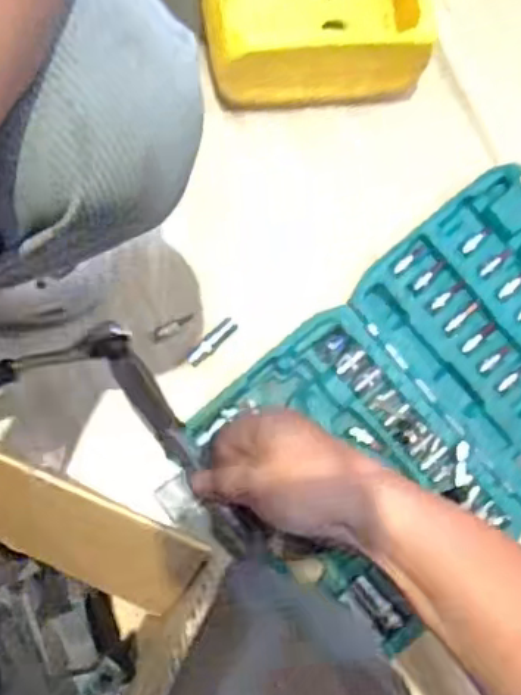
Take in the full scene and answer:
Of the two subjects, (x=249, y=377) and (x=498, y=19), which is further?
(x=498, y=19)

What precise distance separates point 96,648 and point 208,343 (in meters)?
0.30

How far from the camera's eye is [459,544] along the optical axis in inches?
17.11

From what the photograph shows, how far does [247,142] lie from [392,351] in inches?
9.53

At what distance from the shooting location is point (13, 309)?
667mm

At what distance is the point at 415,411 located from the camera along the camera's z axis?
0.72m

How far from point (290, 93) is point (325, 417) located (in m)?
0.28

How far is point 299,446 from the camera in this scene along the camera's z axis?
19.35 inches

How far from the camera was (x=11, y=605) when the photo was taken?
431mm

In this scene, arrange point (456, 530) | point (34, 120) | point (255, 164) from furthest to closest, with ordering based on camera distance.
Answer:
point (255, 164), point (456, 530), point (34, 120)

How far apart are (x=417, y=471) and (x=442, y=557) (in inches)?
10.98

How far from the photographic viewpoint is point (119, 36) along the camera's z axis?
32.2cm

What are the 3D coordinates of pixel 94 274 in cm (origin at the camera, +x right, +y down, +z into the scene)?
(-13.4, -5.8, 70.2)

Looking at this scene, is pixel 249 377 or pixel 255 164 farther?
pixel 255 164

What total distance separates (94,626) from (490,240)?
47.4 cm

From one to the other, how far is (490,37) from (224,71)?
0.839 feet

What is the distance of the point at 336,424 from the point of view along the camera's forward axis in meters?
0.72

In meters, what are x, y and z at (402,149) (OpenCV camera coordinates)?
(0.129, -0.179, 0.822)

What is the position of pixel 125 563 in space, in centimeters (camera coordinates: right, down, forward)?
(-7.1, 11.4, 44.5)

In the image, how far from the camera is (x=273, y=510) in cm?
48.1

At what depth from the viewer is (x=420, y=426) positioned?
715 millimetres

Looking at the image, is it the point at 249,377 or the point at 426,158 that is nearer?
the point at 249,377

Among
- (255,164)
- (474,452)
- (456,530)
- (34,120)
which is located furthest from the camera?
(255,164)
